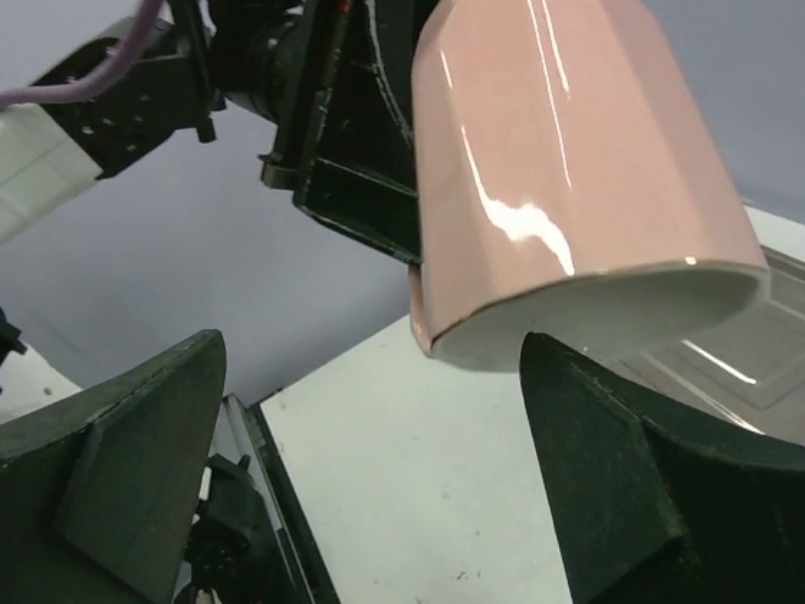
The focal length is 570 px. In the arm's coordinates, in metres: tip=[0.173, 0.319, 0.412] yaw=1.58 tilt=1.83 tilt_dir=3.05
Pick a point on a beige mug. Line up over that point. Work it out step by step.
Beige mug: pixel (585, 222)
Going straight down, the gripper lands: below the picture
Offset right in the picture ≈ 0.057 m
Offset up in the picture ≈ -0.006 m (as if seen from straight overhead; perspective puts the point's pixel above the landing spot)
Picture right, in the arm's axes = (cos(yaw), sin(yaw)) = (cos(1.58), sin(1.58)) = (-0.009, 1.000)
Picture up, in the arm's axes = (-sin(yaw), cos(yaw)) = (-1.000, -0.009)
Move = offset right * picture right + offset up * picture up = 0.057 * (-0.009, 1.000) + (-0.006) * (-1.000, -0.009) = (0.005, 0.057) m
New position = tip + move = (0.173, 0.319) + (0.005, 0.057) = (0.178, 0.376) m
Distance to move = sqrt(0.005^2 + 0.057^2) = 0.057 m
Lined up already (within 0.02 m)? 0.057 >= 0.02, so no
